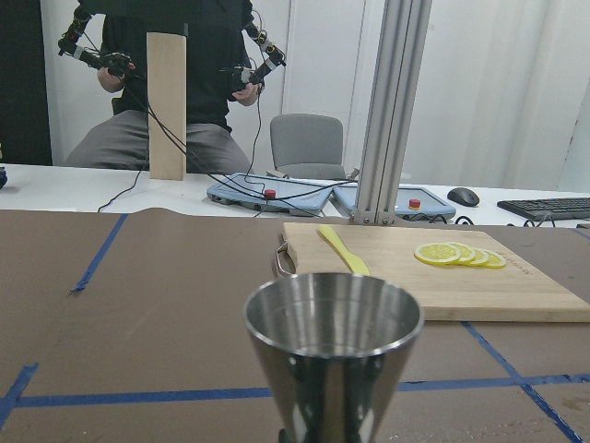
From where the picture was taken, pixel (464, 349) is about 41 centimeters away.
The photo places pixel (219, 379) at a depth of 34 centimeters.
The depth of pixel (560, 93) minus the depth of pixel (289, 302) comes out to 208 centimeters.
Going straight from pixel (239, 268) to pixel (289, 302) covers 40 centimeters.
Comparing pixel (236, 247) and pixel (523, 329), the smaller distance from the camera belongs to pixel (523, 329).
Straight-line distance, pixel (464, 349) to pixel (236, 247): 31 centimeters.
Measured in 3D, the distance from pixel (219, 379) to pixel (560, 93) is 249 centimeters.
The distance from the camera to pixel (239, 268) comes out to 53 centimeters.
